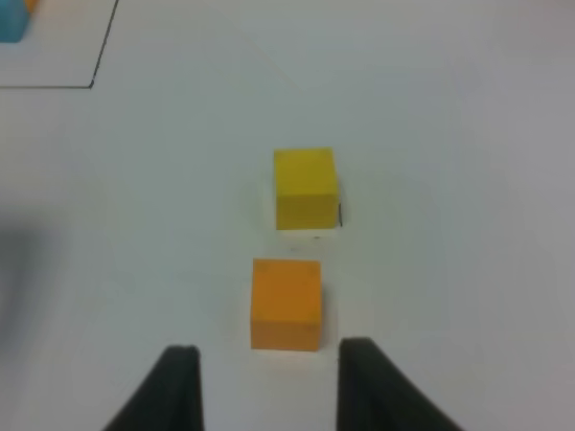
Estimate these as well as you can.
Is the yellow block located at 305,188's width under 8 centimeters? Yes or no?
Yes
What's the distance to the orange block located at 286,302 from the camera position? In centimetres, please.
36.0
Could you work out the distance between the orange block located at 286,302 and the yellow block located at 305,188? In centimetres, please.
8.4
